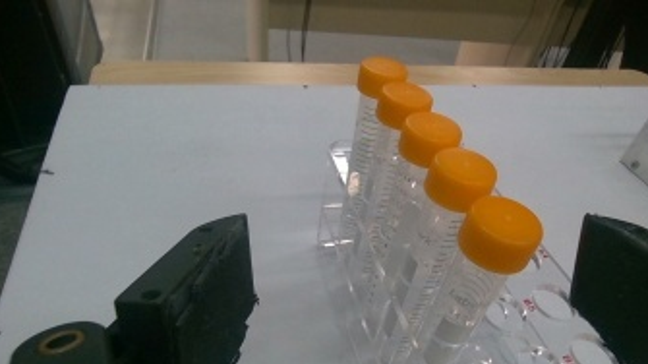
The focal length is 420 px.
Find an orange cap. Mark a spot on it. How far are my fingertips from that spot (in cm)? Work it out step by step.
Where the fingertips would meet: pixel (406, 239), depth ≈ 11.2 cm
Orange cap: pixel (461, 175), depth ≈ 12.5 cm
Ahead = object depth − fingertip depth = 12.5 − 11.2 = 1.3 cm
Right of the fingertips ≈ 1.8 cm
Down from the fingertips ≈ -1.9 cm
Total distance = √(ahead² + right² + down²) = √(1.3² + 1.8² + (-1.9)²) = 2.9 cm
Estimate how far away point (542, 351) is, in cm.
14.8
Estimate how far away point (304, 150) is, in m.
0.34
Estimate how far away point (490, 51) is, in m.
1.98
